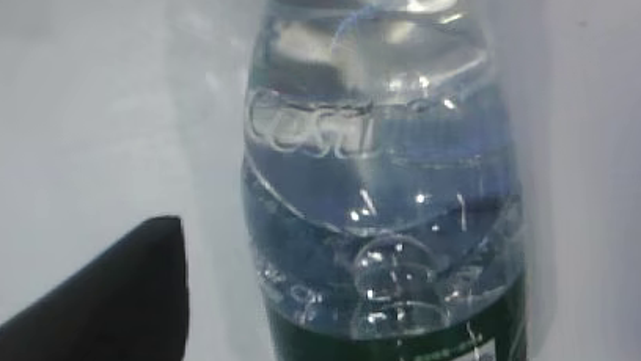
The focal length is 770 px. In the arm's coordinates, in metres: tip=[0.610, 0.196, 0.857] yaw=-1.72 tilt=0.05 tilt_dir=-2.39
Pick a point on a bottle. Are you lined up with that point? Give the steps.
Bottle: pixel (384, 200)
Going straight down, the gripper lands at: (415, 190)
Offset right in the picture ≈ -0.006 m
Offset up in the picture ≈ -0.002 m
Picture right, in the arm's axes = (cos(yaw), sin(yaw)) = (cos(-1.72), sin(-1.72)) = (-0.149, -0.989)
Picture up, in the arm's axes = (-sin(yaw), cos(yaw)) = (0.989, -0.149)
Move = offset right × picture right + offset up × picture up = -0.006 × (-0.149, -0.989) + (-0.002) × (0.989, -0.149) = (-0.001, 0.006) m
Target = tip + move = (0.610, 0.196) + (-0.001, 0.006) = (0.609, 0.202) m
Length of the move = √((-0.001)² + 0.006²) = 0.006 m
Lined up (within 0.02 m)? 0.006 < 0.02, so yes
